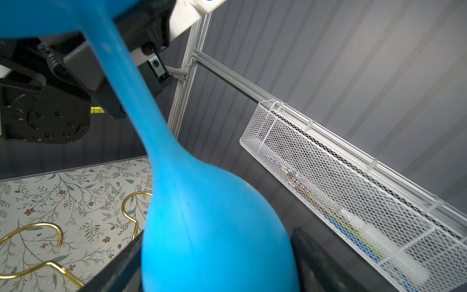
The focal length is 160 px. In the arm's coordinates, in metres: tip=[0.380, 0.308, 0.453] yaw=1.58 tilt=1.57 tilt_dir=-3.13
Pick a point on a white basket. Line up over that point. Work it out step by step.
White basket: at (401, 240)
Spot straight below the gripper: (223, 235)
Gap right in the picture: about 0.322 m
Gap up in the picture: about 0.101 m (measured in the arm's xy plane; from this camera angle, the point appears below the landing spot)
Picture right, in the arm's axes = (cos(yaw), sin(yaw)) = (cos(1.58), sin(1.58)) = (-0.009, 1.000)
Picture up, in the arm's axes = (-sin(yaw), cos(yaw)) = (-1.000, -0.009)
Move = gap right * picture right + gap up * picture up = 0.322 * (-0.009, 1.000) + 0.101 * (-1.000, -0.009) = (-0.104, 0.321) m
Target = tip + move = (0.380, 0.308) + (-0.104, 0.321) = (0.276, 0.629) m
Length of the move = sqrt((-0.104)^2 + 0.321^2) = 0.337 m
Lined up to begin with (within 0.02 m)? 0.337 >= 0.02, so no
